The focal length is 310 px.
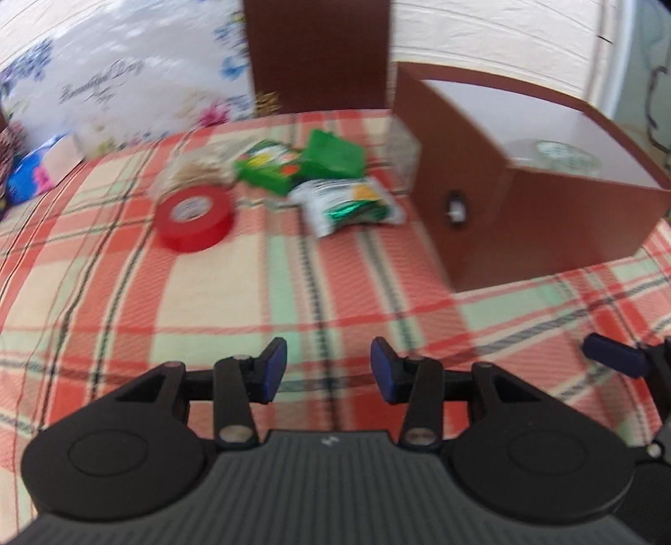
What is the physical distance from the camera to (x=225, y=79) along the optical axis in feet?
1.215

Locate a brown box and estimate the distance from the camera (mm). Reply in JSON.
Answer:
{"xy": [524, 218], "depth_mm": 149}

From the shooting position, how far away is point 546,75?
15.94 inches

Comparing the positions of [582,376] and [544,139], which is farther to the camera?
[544,139]

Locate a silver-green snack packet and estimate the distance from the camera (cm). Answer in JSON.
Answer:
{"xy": [348, 206], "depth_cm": 21.8}

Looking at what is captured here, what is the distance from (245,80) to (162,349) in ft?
1.249

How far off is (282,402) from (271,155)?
8.96 inches

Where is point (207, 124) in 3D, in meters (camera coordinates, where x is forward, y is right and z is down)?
(0.417, -0.182, -0.223)

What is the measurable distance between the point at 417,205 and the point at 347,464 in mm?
229

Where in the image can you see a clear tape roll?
(554, 157)

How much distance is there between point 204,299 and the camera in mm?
203

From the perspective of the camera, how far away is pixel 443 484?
4.5 centimetres

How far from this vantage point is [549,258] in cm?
19.0

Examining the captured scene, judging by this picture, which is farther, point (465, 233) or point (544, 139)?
point (544, 139)

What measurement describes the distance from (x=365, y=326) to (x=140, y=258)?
0.623 ft

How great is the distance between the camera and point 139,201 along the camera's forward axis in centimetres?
28.4

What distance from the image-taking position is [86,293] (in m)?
0.204

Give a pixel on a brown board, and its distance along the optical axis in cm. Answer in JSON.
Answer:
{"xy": [319, 50], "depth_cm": 36.0}

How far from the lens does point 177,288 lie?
0.685 ft

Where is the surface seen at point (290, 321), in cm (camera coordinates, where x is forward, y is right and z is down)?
(19.2, -2.2, 3.2)

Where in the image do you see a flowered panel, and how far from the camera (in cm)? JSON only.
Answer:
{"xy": [126, 84], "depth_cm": 33.3}

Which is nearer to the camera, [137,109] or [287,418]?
[287,418]

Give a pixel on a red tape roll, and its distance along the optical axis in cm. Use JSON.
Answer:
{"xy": [194, 218], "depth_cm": 23.8}
